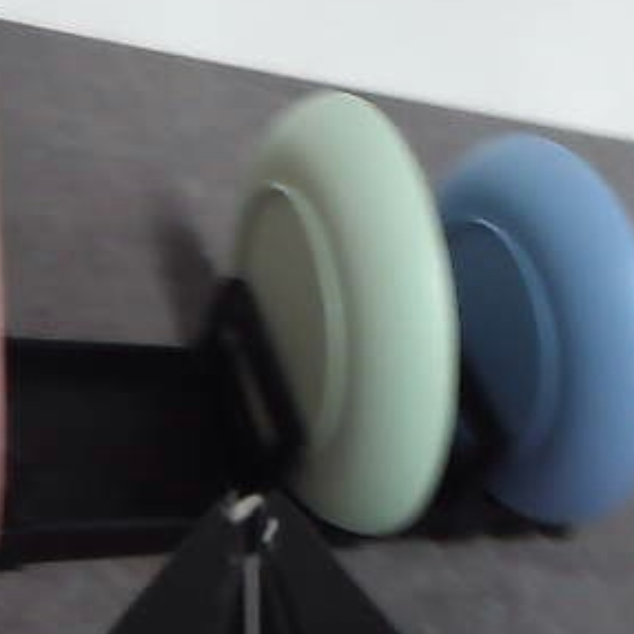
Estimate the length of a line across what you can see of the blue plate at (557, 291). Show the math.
True size ≈ 18.0 cm
Edges: (529, 137), (593, 517)
Apparent size = √((593 − 529)² + (517 − 137)²) = 385 px
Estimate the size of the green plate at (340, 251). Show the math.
True size ≈ 18.7 cm
Edges: (301, 100), (407, 526)
Apparent size = √((407 − 301)² + (526 − 100)²) = 439 px
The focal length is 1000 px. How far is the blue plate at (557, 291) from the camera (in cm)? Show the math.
Depth = focal length × true size / apparent size = 1000 × 18.0 / 385 = 46.8 cm
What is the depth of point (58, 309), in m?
0.543
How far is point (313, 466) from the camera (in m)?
0.429
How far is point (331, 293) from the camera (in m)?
0.388
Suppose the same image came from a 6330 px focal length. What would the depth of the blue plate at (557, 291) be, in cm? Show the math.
Depth = focal length × true size / apparent size = 6330 × 18.0 / 385 = 295.9 cm
